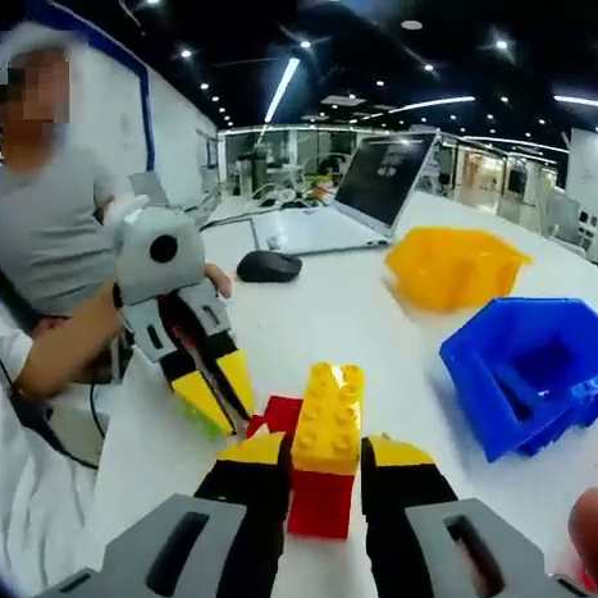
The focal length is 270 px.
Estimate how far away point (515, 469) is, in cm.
13.4
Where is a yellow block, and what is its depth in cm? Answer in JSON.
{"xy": [332, 412], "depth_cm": 12.5}
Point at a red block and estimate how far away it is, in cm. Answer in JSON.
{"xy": [279, 412], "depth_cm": 16.8}
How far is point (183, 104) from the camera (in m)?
3.249
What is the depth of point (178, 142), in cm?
335.4
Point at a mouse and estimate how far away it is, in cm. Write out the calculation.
Position in the image: (268, 265)
Endpoints: (237, 266), (301, 266)
Span in pixels = 301 − 237 = 64 px
Actual span ≈ 9.4 cm
Depth = focal length × actual span / span in pixels = 270 × 9.4 / 64 = 39.7 cm
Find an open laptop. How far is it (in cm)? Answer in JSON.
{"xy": [357, 192], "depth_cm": 63.0}
